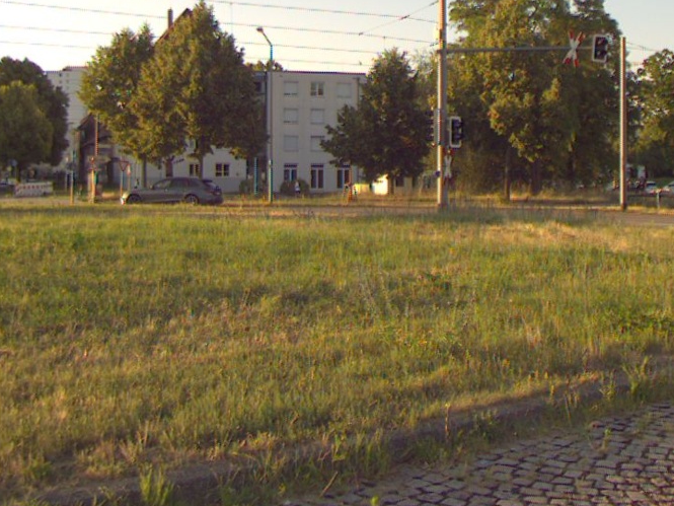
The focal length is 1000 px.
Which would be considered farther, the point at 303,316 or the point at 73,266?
the point at 73,266

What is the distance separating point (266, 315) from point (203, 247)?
530cm

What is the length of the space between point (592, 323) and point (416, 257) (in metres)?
4.75

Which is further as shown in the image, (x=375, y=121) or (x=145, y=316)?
(x=375, y=121)

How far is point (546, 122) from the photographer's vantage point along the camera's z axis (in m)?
55.2

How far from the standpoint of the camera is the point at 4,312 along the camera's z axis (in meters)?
8.12

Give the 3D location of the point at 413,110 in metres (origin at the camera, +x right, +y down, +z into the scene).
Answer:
(5.20, -9.47, 67.97)

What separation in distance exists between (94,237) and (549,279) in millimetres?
7046

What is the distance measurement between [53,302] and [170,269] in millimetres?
2439

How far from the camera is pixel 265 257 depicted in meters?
12.2

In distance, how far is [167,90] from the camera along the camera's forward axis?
2414 inches

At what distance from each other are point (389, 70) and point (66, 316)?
6182 centimetres

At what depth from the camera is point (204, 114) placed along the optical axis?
6096cm

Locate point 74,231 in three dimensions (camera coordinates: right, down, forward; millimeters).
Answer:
(-3984, -319, 15099)

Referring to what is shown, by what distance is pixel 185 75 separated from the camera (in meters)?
60.3

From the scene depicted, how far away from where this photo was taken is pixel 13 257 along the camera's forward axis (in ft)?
39.2

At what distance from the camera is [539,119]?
54.6 m

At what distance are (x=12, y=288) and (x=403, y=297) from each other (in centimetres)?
359

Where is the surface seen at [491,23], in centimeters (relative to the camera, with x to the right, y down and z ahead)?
(853, -1220, 5451)

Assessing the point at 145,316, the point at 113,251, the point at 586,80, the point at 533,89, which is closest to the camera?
the point at 145,316

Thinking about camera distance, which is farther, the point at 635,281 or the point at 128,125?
the point at 128,125

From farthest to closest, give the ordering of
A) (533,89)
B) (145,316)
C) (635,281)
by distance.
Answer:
(533,89) > (635,281) > (145,316)

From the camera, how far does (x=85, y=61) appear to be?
232 feet
